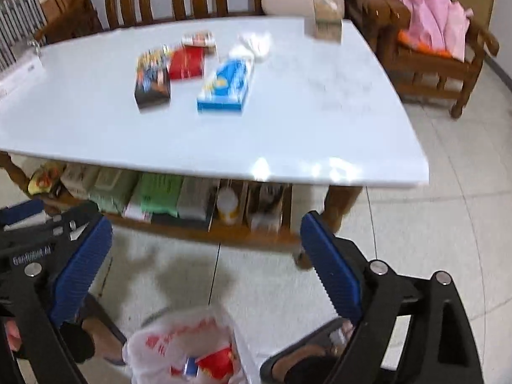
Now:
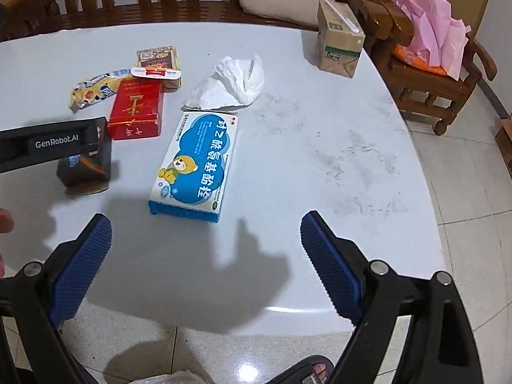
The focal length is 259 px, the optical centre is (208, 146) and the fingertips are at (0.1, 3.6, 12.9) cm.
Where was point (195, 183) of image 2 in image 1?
[227, 91]
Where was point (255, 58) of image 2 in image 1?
[266, 31]
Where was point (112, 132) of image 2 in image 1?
[170, 76]
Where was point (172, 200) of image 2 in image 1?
[212, 98]
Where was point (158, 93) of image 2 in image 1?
[200, 55]
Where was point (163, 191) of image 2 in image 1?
[207, 96]
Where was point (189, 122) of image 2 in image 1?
[222, 64]
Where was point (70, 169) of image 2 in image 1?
[143, 92]
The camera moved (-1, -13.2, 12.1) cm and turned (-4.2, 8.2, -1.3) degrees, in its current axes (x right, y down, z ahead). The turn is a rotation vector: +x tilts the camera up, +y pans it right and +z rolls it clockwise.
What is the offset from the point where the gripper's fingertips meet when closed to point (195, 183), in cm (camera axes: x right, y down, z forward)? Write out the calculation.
In image 1: (227, 91)
Lens distortion: small
With the camera's turn undone = (227, 91) rotated by (4.2, -8.2, 1.3) degrees = (191, 71)
Parallax in y = 71 − 183 = -112 px
Pixels from centre = 71 − 146 = -75 px
Depth = (focal length × move down − pixels from centre × move ahead) ÷ parallax = (259 × (-13.2) − (-75) × 12.1) ÷ (-112) = (-3418.8 − (-907.5)) ÷ (-112) = -2511.3 ÷ (-112) = 22.4 cm
Right of the camera = (x − centre x) × depth ÷ focal length = (195 − 208) × 22.4 ÷ 259 = -1.1 cm
Down from the camera = (y − centre y) × depth ÷ focal length = (183 − 146) × 22.4 ÷ 259 = 3.2 cm
From the fingertips = (right, down, depth) − fingertips = (-1.1, 3.2, 22.4) − (0.1, 3.6, 12.9) = (-1.2, -0.4, 9.5) cm
If I closed now, would that point be between the fingertips? no
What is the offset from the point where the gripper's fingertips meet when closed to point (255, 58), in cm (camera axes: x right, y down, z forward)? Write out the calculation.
In image 1: (266, 31)
Lens distortion: too large to triangulate
Depth by eye ≈ 32.6 cm
Right of the camera ≈ 6.3 cm
Down from the camera ≈ -11.7 cm
From the fingertips = (right, down, depth) − fingertips = (6.3, -11.7, 32.6) − (0.1, 3.6, 12.9) = (6.2, -15.3, 19.7) cm
If I closed now, would that point be between the fingertips? no
